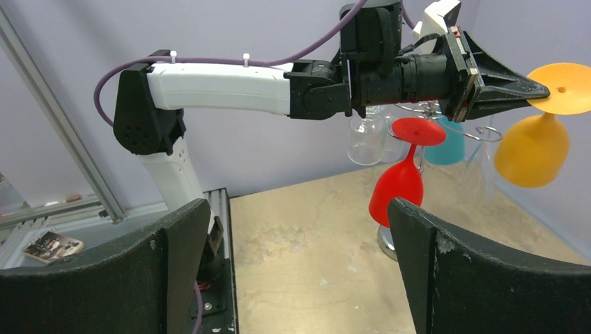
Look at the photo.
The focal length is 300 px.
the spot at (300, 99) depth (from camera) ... 37.1 cm
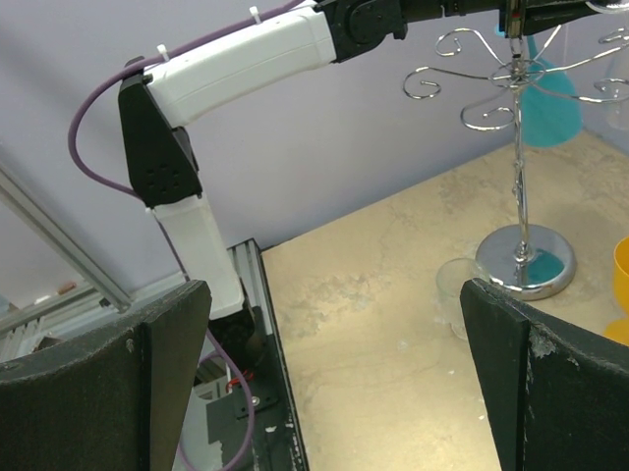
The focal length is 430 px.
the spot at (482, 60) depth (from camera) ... 79.3 cm
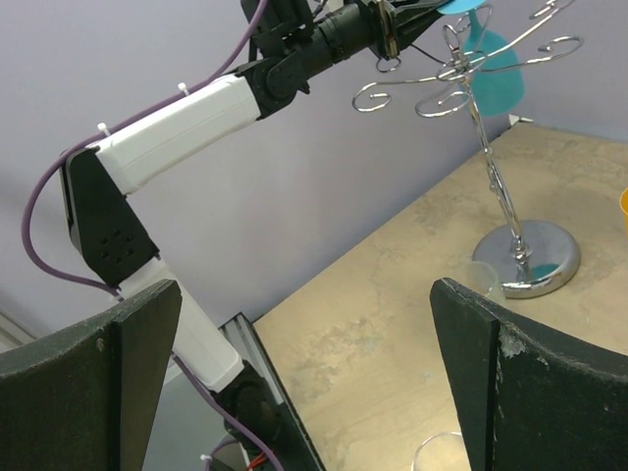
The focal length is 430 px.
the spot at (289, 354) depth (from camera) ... 73.4 cm
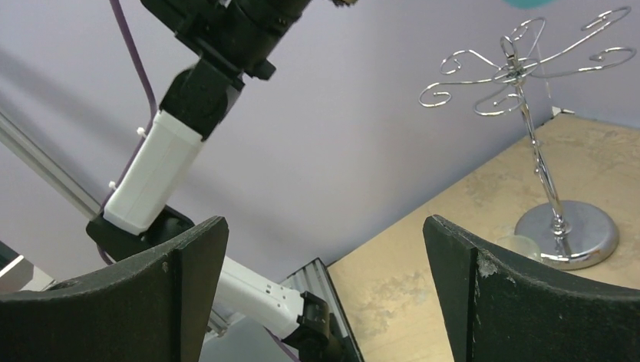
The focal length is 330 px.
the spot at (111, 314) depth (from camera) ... 7.1 cm
